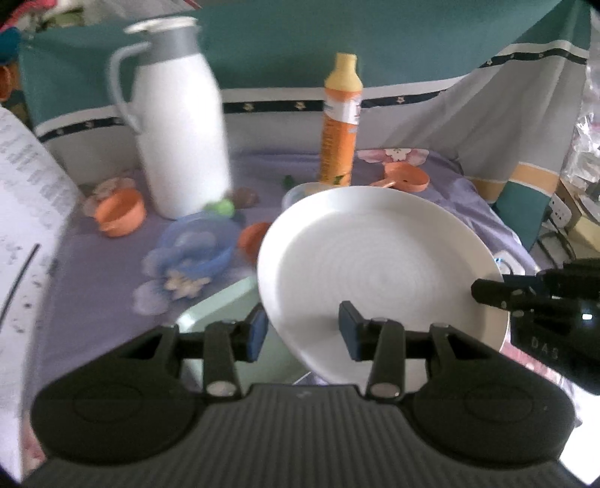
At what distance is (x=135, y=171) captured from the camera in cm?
51.3

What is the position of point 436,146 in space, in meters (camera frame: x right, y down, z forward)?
(0.313, -0.216, 0.569)

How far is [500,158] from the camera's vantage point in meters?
0.513

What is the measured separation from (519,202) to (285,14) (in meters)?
0.610

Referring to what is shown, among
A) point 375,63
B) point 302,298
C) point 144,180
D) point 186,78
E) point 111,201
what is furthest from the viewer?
point 144,180

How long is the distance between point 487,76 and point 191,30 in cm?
59.0

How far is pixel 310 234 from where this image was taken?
0.204 metres

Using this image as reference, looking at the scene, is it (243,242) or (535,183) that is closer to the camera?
(243,242)

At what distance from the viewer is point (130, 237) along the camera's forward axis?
0.398m

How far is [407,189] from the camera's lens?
0.487 meters

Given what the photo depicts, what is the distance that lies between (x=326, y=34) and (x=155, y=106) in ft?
0.911

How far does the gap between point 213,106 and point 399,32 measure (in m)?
0.322

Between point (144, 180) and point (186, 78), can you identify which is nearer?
point (186, 78)

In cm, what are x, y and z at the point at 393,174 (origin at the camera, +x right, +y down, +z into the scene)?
(18.2, -12.9, 51.9)

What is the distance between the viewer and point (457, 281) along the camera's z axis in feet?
0.605

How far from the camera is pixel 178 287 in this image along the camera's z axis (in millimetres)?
336

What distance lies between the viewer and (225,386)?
62 mm

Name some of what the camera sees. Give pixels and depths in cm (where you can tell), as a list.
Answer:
- white thermos jug (180, 131): 34.2 cm
- large white plate (375, 270): 18.8 cm
- blue bowl (195, 247): 38.8 cm
- small orange bowl (120, 211)
- pale green tray (221, 307): 31.7 cm
- orange bottle (339, 120): 37.9 cm
